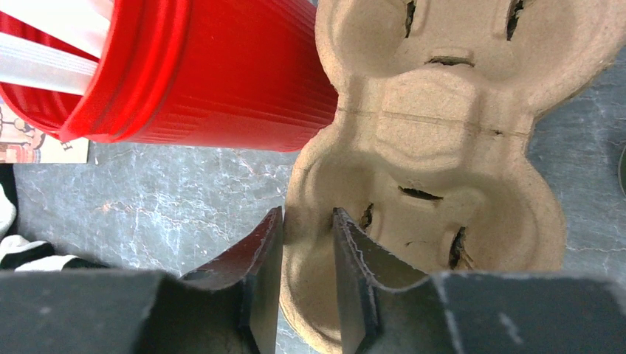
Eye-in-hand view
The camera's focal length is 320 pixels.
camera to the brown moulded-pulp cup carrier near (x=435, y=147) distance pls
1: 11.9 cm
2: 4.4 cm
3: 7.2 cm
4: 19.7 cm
1
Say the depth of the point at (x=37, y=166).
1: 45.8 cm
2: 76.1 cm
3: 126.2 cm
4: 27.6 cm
1
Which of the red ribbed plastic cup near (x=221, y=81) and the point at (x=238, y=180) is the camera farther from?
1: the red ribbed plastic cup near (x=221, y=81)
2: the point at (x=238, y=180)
2
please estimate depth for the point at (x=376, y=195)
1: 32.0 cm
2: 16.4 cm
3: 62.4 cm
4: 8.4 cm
2
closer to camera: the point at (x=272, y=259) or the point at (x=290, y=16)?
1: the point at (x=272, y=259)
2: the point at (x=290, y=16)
1
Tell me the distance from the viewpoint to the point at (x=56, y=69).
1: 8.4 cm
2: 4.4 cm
1
